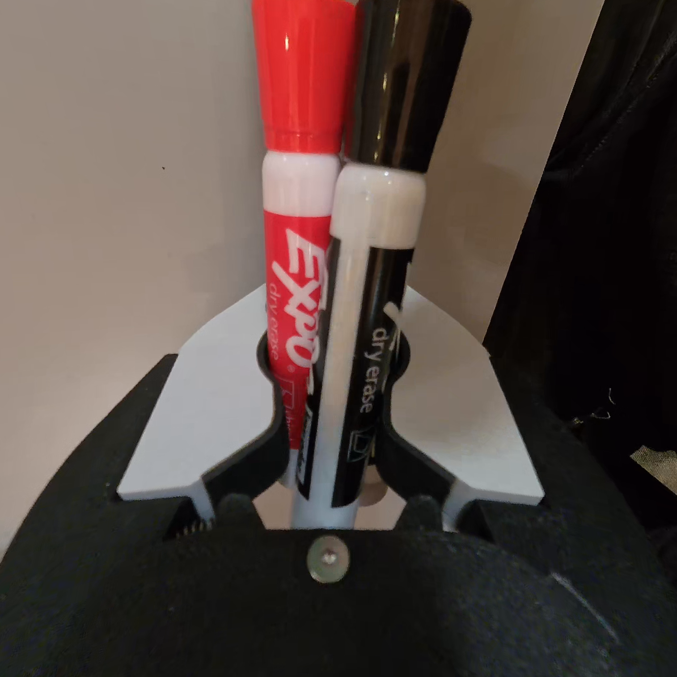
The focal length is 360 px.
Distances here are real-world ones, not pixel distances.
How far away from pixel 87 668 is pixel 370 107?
0.083 meters

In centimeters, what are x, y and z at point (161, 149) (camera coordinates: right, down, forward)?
(-7.0, -7.6, 13.6)

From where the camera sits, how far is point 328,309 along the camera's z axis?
7.1 centimetres

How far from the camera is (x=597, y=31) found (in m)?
0.219

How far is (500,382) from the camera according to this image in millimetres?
86

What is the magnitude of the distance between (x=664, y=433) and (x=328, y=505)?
28.5cm

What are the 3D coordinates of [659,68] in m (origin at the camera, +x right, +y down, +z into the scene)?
(0.208, -0.178, 0.224)

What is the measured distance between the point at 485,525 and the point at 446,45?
0.075 meters

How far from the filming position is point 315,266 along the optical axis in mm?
76

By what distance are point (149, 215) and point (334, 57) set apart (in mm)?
117

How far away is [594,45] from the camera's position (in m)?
0.224

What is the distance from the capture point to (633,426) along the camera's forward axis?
301 millimetres

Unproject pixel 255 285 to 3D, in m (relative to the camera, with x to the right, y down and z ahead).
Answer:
(-0.039, -0.026, 0.165)

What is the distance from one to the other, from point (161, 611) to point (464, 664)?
0.037 m

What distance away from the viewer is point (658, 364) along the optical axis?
0.738 feet

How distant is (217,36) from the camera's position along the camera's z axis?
12.4 cm

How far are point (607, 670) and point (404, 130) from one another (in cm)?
7.5

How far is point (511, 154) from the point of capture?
6.43 inches
